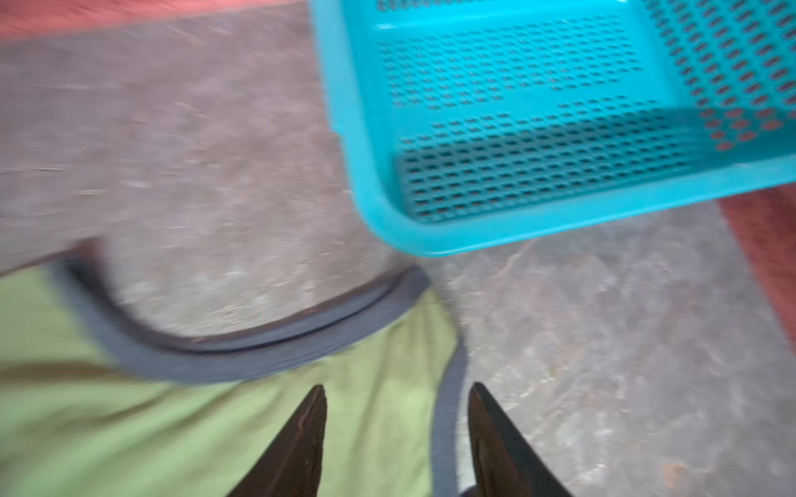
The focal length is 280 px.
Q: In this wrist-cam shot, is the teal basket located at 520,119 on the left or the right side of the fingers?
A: Right
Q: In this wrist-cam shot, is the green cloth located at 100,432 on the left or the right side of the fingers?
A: Left
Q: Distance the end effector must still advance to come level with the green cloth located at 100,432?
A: 49 millimeters
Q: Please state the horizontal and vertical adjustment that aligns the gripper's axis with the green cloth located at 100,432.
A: 186 millimeters to the left, then 95 millimeters down
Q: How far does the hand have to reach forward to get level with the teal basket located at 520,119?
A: 212 millimeters
